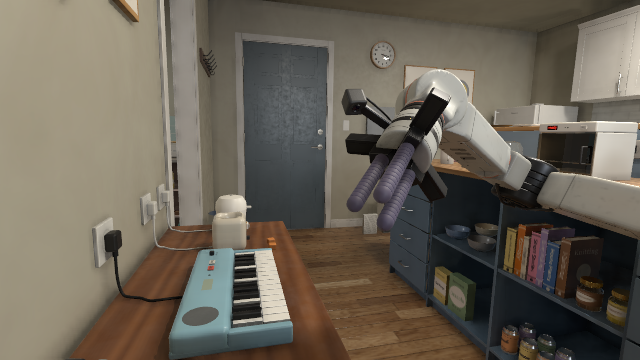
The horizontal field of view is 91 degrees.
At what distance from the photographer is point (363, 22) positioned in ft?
11.586

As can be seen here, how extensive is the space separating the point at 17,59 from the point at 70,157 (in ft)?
0.587

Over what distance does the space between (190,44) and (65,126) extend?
1780 mm

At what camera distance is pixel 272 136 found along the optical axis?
346.3 cm

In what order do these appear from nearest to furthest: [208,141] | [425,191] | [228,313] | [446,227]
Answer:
1. [425,191]
2. [228,313]
3. [446,227]
4. [208,141]

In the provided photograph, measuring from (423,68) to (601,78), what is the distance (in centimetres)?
168.8

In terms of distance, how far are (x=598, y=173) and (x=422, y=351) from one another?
1139 mm

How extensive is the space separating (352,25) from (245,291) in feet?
11.437

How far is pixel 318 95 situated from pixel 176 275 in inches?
117.29

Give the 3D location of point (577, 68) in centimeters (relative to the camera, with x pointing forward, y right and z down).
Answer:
(329.9, 267.5, -115.8)

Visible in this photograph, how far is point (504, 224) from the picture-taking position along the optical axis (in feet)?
4.746

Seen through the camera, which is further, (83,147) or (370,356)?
(370,356)

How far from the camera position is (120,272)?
0.769m

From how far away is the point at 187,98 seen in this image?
2116mm

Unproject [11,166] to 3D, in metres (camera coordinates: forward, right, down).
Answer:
(0.410, -0.398, -0.017)

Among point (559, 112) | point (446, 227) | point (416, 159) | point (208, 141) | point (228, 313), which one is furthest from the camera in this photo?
point (559, 112)

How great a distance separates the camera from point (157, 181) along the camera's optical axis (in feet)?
3.690

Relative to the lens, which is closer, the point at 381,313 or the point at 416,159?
the point at 416,159

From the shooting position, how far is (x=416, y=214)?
2105 mm

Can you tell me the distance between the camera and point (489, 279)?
2129 mm

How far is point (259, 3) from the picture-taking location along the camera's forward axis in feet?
10.651

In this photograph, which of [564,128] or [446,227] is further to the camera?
[446,227]

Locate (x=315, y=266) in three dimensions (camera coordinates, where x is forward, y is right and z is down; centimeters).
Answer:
(264.4, -3.7, 72.0)
